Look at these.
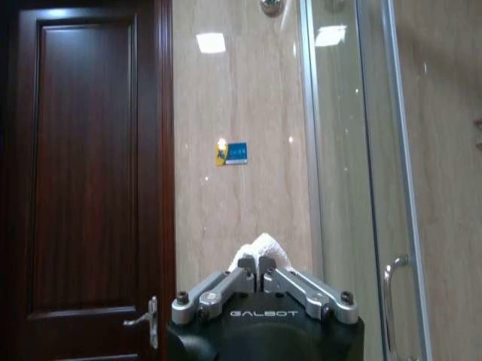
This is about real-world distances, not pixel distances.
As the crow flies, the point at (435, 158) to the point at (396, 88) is 0.64 m.
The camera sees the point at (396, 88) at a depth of 0.51 m.
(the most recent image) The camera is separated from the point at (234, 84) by 0.97 m.
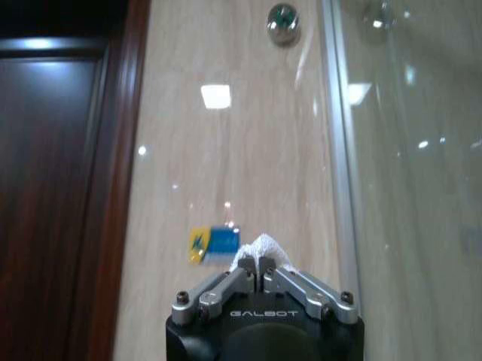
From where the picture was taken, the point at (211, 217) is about 0.60 m away.
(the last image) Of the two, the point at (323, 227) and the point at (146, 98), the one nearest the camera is the point at (323, 227).
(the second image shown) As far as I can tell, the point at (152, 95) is 0.68 m from the camera.
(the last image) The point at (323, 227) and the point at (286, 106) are 0.26 m apart.
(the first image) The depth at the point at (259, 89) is 0.97 m.
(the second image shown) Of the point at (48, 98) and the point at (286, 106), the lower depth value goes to the point at (286, 106).
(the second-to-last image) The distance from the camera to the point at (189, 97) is 0.96 m.
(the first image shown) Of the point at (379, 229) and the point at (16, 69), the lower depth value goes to the point at (379, 229).
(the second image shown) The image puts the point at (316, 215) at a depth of 0.59 m.
